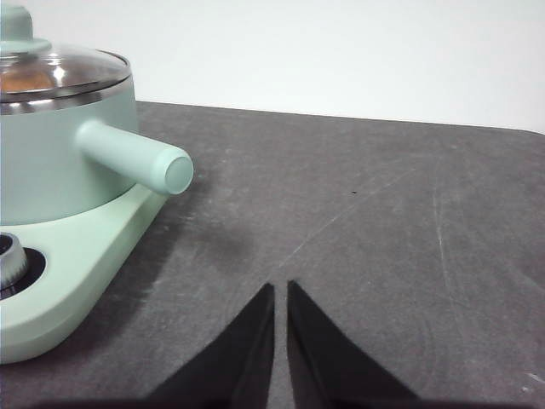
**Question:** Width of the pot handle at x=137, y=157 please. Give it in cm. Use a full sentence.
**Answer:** The span of the pot handle at x=137, y=157 from edge to edge is 2.8 cm.

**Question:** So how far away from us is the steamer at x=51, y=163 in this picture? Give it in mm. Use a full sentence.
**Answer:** From where the picture was taken, the steamer at x=51, y=163 is about 262 mm away.

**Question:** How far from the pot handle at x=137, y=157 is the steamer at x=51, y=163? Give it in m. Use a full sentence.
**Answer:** The distance separating the steamer at x=51, y=163 and the pot handle at x=137, y=157 is roughly 0.070 m.

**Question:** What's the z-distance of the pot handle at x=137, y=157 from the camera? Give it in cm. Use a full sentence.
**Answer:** Seen from the camera, the pot handle at x=137, y=157 lies at a depth of 23.9 cm.

